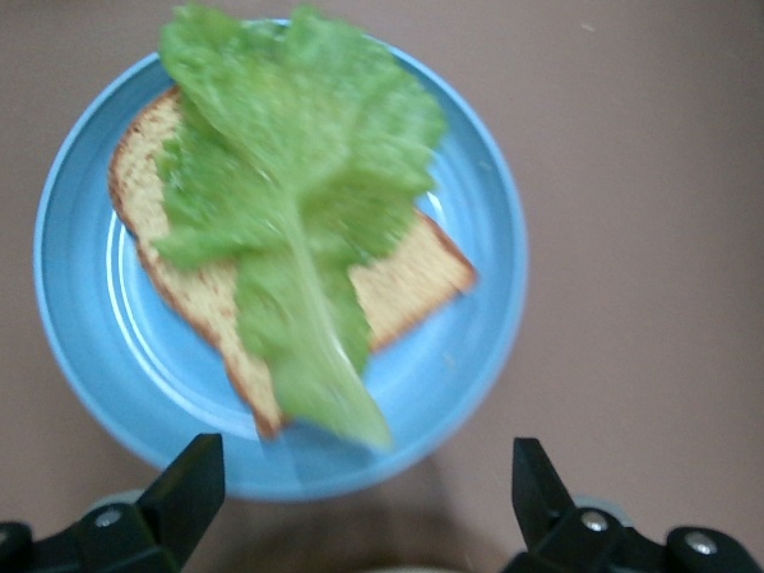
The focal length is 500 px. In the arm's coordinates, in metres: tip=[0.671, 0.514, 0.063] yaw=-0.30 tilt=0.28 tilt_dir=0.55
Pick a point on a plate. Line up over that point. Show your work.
Plate: pixel (84, 343)
Spot straight below the gripper: (370, 445)
Gap right in the picture ≈ -0.107 m
Gap up in the picture ≈ 0.034 m
Picture right, in the arm's axes = (cos(yaw), sin(yaw)) = (cos(-0.30), sin(-0.30)) = (0.955, -0.296)
Picture up, in the arm's axes = (-sin(yaw), cos(yaw)) = (0.296, 0.955)
Move = gap right · picture right + gap up · picture up = -0.107 · (0.955, -0.296) + 0.034 · (0.296, 0.955) = (-0.092, 0.064) m
New position = tip + move = (0.671, 0.514) + (-0.092, 0.064) = (0.579, 0.578) m
Length of the move = √((-0.092)² + 0.064²) = 0.112 m
Lined up before the move (within 0.02 m)? 0.112 ≥ 0.02, so no
